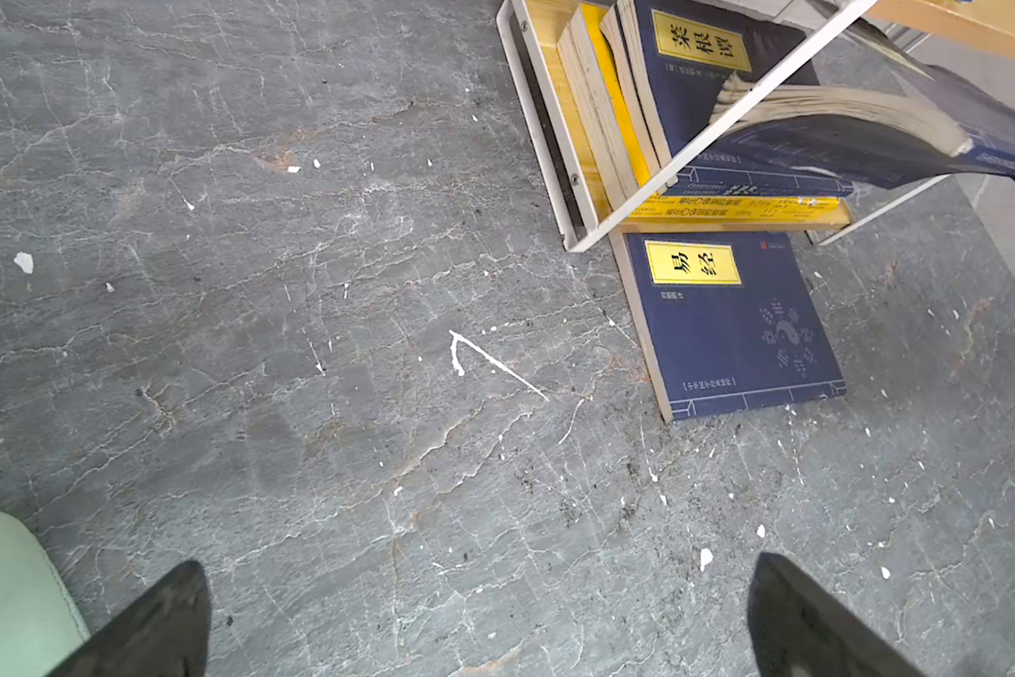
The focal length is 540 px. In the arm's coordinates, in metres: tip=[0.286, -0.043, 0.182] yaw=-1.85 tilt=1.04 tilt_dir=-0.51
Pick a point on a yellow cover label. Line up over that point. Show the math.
Yellow cover label: pixel (690, 41)
Spot straight below the gripper: (330, 616)
Error right in the picture ≈ 0.184 m
Error up in the picture ≈ 0.314 m
Picture right, in the arm's axes = (cos(yaw), sin(yaw)) = (cos(-1.85), sin(-1.85)) = (-0.276, -0.961)
Picture up, in the arm's axes = (-sin(yaw), cos(yaw)) = (0.961, -0.276)
Move = error right · picture right + error up · picture up = 0.184 · (-0.276, -0.961) + 0.314 · (0.961, -0.276) = (0.251, -0.263) m
New position = tip + move = (0.286, -0.043) + (0.251, -0.263) = (0.537, -0.306) m
Distance to move = √(0.251² + (-0.263)²) = 0.364 m
Lined up to begin with (within 0.02 m)? 0.364 ≥ 0.02, so no
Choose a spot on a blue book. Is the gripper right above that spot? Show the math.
Blue book: pixel (734, 342)
Spot straight below the gripper: (330, 616)
Error right in the picture ≈ 0.266 m
Error up in the picture ≈ 0.161 m
Picture right, in the arm's axes = (cos(yaw), sin(yaw)) = (cos(-1.85), sin(-1.85)) = (-0.276, -0.961)
Picture up, in the arm's axes = (-sin(yaw), cos(yaw)) = (0.961, -0.276)
Move = error right · picture right + error up · picture up = 0.266 · (-0.276, -0.961) + 0.161 · (0.961, -0.276) = (0.081, -0.300) m
New position = tip + move = (0.286, -0.043) + (0.081, -0.300) = (0.367, -0.343) m
Distance to move = √(0.081² + (-0.300)²) = 0.311 m
Lined up (within 0.02 m)? 0.311 ≥ 0.02, so no
